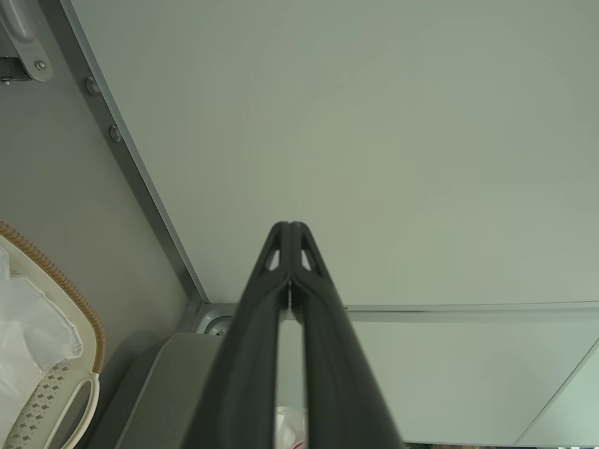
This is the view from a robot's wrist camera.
Looking at this photo, what's the depth of the spot at (x=540, y=185)? In mm, please. Answer: It's roughly 588 millimeters from the lens.
From the camera, how far is the spot at (x=455, y=399)? In mm, please. Answer: 1149 millimeters.
Depth to the spot at (x=325, y=178), please. In mm, please. Answer: It's about 629 millimeters away.
Taking depth into account, what's the distance between the spot at (x=540, y=185) and the spot at (x=455, y=399)? In mm, please. Answer: approx 917 millimeters
Which is farther out, the spot at (x=140, y=225) or the spot at (x=0, y=325)? Answer: The spot at (x=140, y=225) lies farther out.
what depth is the spot at (x=536, y=363) at
In mm, please. Answer: The depth is 969 millimeters.
Guess how far the spot at (x=220, y=205) is from the lens. In mm, please. Answer: Roughly 692 millimeters from the viewpoint.
Distance, the spot at (x=536, y=363) to the spot at (x=220, y=205)? In mm, please. Answer: About 1071 millimeters.
